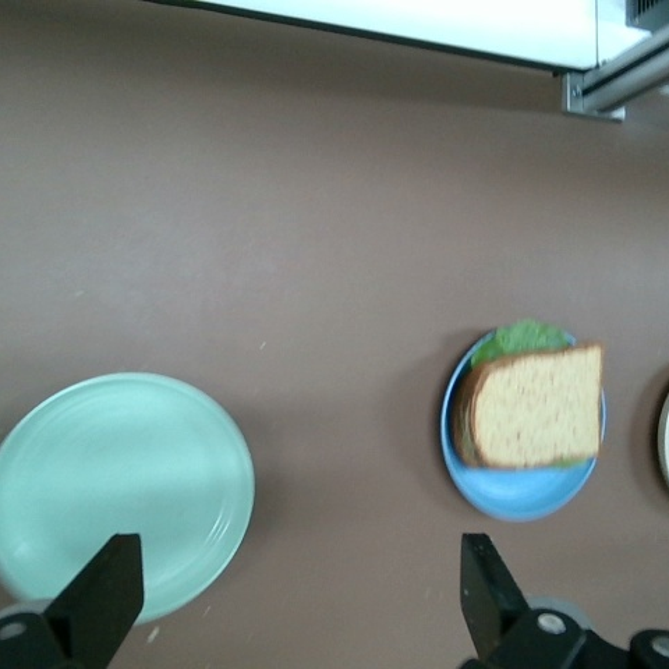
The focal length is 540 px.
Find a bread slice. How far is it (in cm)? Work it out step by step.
Position in the image: (526, 410)
Edge pixels: (452, 422), (599, 399)
Size in the image = √((599 - 452)² + (422 - 399)²) = 149 px
True size ≈ 14.3 cm
Depth = focal length · true size / size in the image = 540 · 14.3 / 149 = 51.8 cm
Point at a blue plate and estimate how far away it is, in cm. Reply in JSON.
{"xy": [502, 494], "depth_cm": 55.3}
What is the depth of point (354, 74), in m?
0.506
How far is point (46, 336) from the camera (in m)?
0.429
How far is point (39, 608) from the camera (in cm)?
42.3
